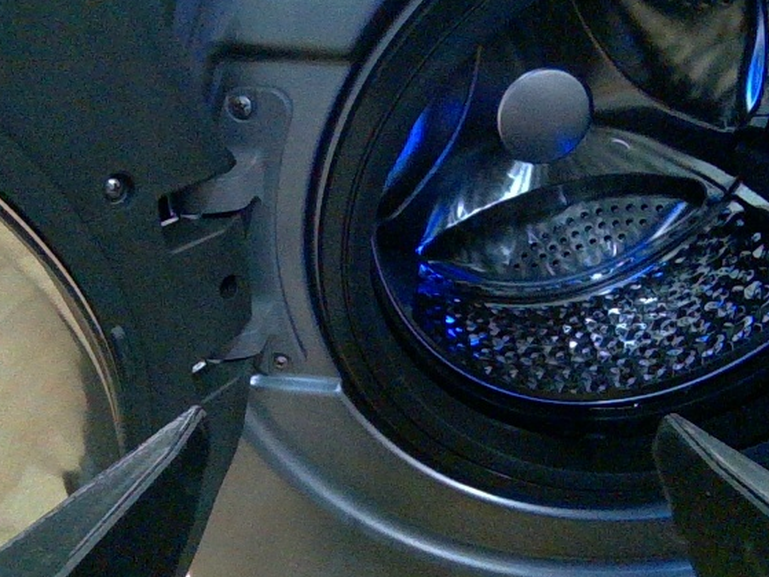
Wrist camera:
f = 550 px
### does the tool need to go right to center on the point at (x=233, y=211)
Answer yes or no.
no

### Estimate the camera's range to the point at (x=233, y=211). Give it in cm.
approximately 24.0 centimetres

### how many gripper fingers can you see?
Two gripper fingers are visible.

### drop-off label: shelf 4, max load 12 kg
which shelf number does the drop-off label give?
The label gives shelf 4.

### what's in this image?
A close view into a front-loading washer with its door swung open to the left, a shiny metal drum lit blue inside, and dark gripper fingers at the bottom corners.

